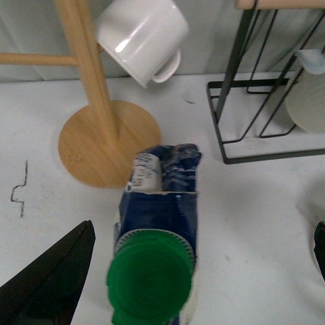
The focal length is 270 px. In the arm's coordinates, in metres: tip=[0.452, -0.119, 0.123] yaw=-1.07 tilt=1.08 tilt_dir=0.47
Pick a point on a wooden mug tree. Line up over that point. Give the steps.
Wooden mug tree: pixel (103, 135)
Where the gripper would land: (198, 223)
Error right in the picture ~ -0.080 m
Error up in the picture ~ 0.154 m
Picture right, in the arm's axes = (cos(yaw), sin(yaw)) = (cos(-1.07), sin(-1.07)) = (0.480, -0.877)
Picture up, in the arm's axes = (-sin(yaw), cos(yaw)) = (0.877, 0.480)
Move = error right * picture right + error up * picture up = -0.080 * (0.480, -0.877) + 0.154 * (0.877, 0.480) = (0.097, 0.144) m
Goal = tip + move = (0.452, -0.119) + (0.097, 0.144) = (0.549, 0.025) m
Length of the move = sqrt(0.097**2 + 0.144**2) = 0.174 m
Lined up to begin with (within 0.02 m)? 0.174 >= 0.02, so no
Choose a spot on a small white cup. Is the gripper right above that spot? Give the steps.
Small white cup: pixel (144, 37)
Where the gripper would land: (198, 223)
Error right in the picture ~ -0.033 m
Error up in the picture ~ 0.166 m
Picture right, in the arm's axes = (cos(yaw), sin(yaw)) = (cos(-1.07), sin(-1.07)) = (0.480, -0.877)
Picture up, in the arm's axes = (-sin(yaw), cos(yaw)) = (0.877, 0.480)
Move = error right * picture right + error up * picture up = -0.033 * (0.480, -0.877) + 0.166 * (0.877, 0.480) = (0.130, 0.109) m
Goal = tip + move = (0.452, -0.119) + (0.130, 0.109) = (0.582, -0.010) m
Length of the move = sqrt(0.130**2 + 0.109**2) = 0.170 m
Lined up (within 0.02 m)? 0.170 >= 0.02, so no
